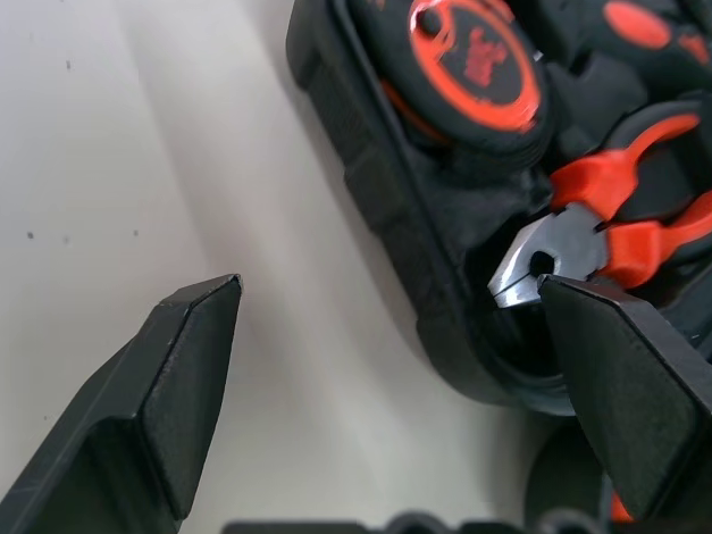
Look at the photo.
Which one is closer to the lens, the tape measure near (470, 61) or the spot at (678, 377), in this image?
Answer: The spot at (678, 377)
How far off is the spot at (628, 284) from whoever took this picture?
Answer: Roughly 14 cm
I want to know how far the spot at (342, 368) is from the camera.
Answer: Roughly 11 cm
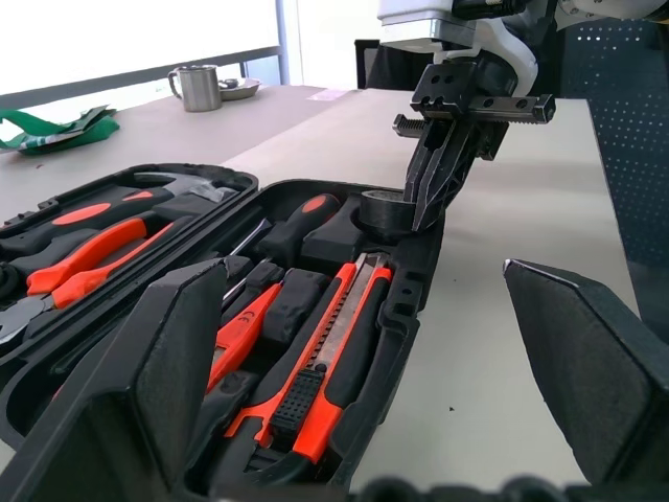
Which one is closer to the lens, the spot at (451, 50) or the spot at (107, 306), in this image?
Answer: The spot at (107, 306)
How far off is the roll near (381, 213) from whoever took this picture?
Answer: Roughly 26 cm
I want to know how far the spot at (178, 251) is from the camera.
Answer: Roughly 24 cm
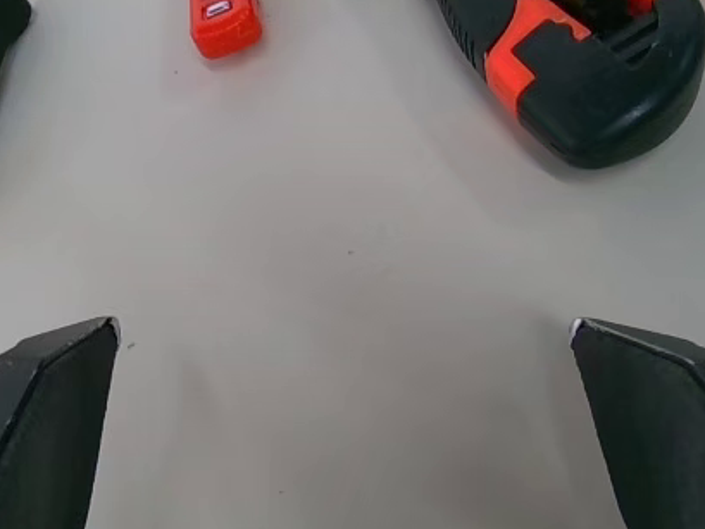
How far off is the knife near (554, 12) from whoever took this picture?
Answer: Roughly 13 cm
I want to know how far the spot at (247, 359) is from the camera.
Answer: Roughly 13 cm
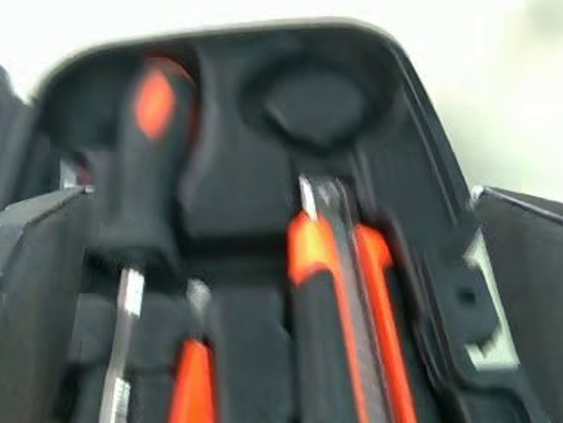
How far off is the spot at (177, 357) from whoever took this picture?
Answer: Roughly 15 cm
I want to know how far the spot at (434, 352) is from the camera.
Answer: Roughly 15 cm
